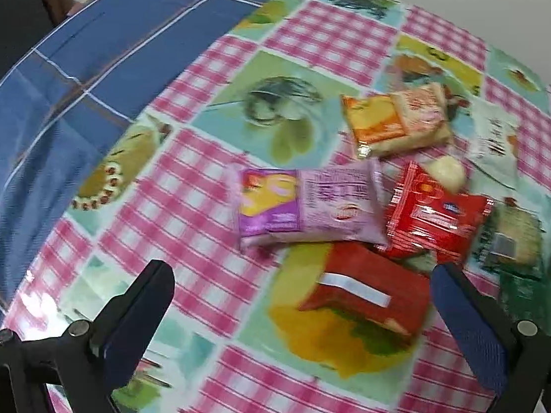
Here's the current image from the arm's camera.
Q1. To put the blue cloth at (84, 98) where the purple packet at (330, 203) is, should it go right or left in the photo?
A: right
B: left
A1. A

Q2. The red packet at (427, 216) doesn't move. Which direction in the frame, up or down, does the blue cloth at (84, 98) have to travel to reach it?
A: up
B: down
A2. B

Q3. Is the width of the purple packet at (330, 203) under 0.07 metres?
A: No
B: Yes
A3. B

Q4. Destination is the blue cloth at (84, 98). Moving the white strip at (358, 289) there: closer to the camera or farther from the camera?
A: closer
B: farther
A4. B

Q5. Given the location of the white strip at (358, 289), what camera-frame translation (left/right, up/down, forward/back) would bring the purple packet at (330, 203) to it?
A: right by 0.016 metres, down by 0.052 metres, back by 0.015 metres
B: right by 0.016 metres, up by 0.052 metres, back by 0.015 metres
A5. A

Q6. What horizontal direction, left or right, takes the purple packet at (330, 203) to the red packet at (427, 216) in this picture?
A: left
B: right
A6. B

